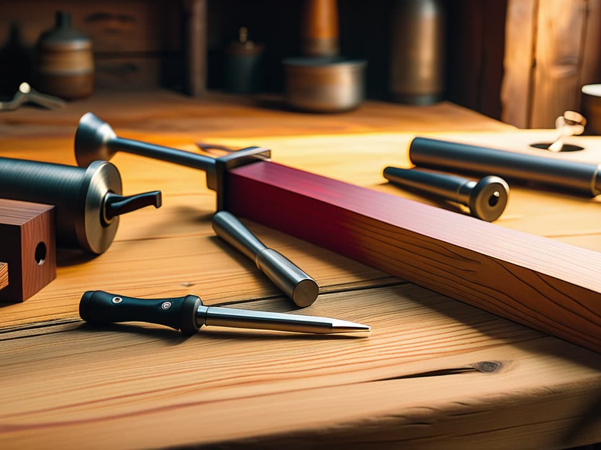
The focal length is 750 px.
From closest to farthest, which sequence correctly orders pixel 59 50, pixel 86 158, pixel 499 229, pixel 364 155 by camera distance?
pixel 499 229, pixel 86 158, pixel 364 155, pixel 59 50

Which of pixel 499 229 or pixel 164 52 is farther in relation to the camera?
pixel 164 52

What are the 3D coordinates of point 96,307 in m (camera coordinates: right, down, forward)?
(-0.17, 0.07, 0.62)

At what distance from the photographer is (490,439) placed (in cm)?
52

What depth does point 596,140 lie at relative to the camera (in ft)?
4.21

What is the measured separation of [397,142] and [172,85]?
0.88 m

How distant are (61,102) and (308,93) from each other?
0.56 metres

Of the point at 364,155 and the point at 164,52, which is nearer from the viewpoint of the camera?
the point at 364,155

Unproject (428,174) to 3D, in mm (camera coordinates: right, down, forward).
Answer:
(165, -65, 963)

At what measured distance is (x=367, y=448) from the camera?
493 mm

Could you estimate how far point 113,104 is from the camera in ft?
5.80

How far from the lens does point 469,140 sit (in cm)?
132

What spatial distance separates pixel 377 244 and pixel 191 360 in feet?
0.84

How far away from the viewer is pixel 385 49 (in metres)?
2.04

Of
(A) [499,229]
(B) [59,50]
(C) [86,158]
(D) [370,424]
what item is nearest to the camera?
(D) [370,424]

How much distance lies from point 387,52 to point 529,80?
46 cm

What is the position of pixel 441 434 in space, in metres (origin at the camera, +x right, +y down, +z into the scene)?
(0.10, 0.14, 0.51)

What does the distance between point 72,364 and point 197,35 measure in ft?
4.52

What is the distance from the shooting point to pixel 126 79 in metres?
2.00

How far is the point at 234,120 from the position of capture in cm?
158

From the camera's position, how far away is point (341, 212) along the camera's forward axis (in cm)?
79

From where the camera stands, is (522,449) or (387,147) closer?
(522,449)

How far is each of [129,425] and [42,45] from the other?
56.7 inches
